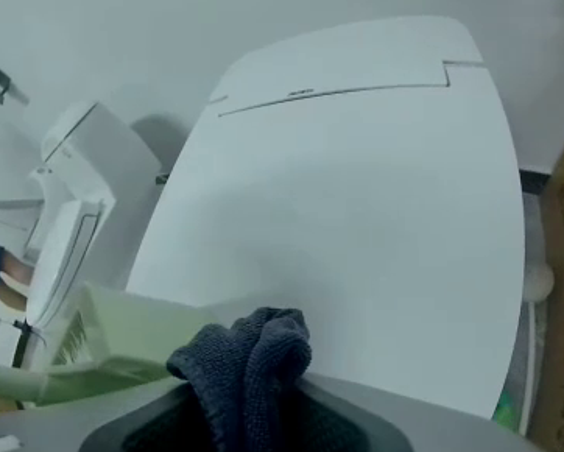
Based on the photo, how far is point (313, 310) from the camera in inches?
6.38

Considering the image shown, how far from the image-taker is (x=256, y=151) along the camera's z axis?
26.8 cm

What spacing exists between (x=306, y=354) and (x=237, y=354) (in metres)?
0.028

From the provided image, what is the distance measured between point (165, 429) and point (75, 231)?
743 millimetres

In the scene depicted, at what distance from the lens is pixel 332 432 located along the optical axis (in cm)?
6.0

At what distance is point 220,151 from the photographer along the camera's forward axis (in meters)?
0.299

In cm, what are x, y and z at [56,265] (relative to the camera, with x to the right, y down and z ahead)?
(-64.8, 9.9, 49.1)

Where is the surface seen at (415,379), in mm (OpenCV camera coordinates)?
(84, 90, 118)

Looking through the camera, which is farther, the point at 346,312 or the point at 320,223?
the point at 320,223

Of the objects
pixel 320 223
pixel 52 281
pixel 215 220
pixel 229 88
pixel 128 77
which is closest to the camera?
pixel 320 223

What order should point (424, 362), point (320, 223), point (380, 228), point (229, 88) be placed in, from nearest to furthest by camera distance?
point (424, 362)
point (380, 228)
point (320, 223)
point (229, 88)

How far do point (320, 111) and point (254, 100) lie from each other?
0.381ft

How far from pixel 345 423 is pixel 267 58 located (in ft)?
1.564

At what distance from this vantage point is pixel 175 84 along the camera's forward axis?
65.2 cm

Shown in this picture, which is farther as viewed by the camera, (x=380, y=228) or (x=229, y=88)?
(x=229, y=88)

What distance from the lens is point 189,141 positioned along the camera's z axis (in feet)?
1.151

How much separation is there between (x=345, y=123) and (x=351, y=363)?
0.215m

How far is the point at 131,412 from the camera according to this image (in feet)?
0.164

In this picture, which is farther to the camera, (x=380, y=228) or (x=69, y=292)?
(x=69, y=292)

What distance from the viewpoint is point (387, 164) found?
0.193 meters

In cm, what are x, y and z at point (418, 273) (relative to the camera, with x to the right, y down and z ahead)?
(9.2, 3.0, 14.7)

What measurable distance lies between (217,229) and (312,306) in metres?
0.128

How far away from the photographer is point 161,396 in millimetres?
62
